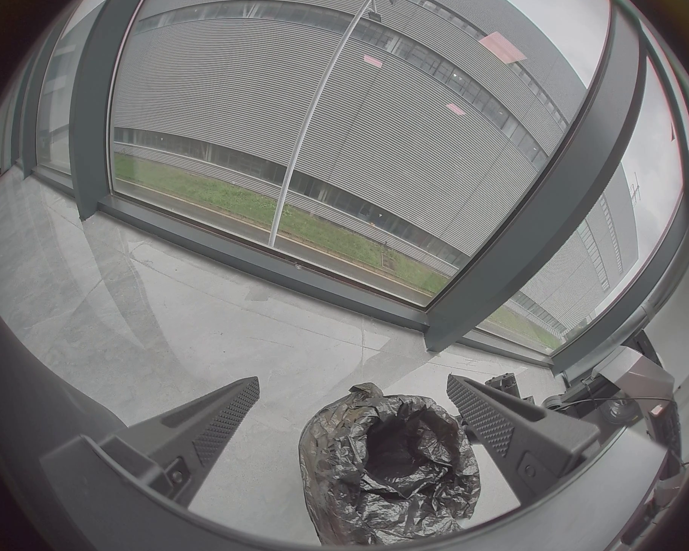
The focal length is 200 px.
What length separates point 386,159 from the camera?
0.425 metres

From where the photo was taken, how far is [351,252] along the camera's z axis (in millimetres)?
594

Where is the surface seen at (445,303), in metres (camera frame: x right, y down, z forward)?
(0.345, 0.096, 0.618)

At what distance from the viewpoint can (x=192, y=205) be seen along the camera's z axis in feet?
1.657

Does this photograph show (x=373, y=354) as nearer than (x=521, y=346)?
Yes

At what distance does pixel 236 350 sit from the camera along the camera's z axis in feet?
1.290

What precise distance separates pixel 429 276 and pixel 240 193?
637mm

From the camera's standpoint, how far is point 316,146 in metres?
0.418

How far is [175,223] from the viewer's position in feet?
1.630

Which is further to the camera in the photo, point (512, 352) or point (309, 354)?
point (512, 352)

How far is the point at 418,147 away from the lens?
399 millimetres

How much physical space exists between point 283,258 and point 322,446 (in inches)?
20.34

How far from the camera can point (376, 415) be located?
196 millimetres

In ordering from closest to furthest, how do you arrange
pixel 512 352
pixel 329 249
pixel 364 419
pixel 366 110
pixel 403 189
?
pixel 364 419, pixel 366 110, pixel 403 189, pixel 329 249, pixel 512 352

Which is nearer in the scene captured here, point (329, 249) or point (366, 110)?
point (366, 110)

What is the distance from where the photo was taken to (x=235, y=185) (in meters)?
0.477

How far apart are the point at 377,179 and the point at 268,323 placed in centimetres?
45.6

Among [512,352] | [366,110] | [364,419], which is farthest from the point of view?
[512,352]

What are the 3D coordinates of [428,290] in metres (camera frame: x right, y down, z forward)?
(0.298, 0.052, 0.662)

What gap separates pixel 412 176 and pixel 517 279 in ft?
1.251

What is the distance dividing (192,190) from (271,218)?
276 millimetres

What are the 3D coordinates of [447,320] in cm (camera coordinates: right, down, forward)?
(33.8, 14.6, 58.4)

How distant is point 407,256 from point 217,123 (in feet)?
2.144
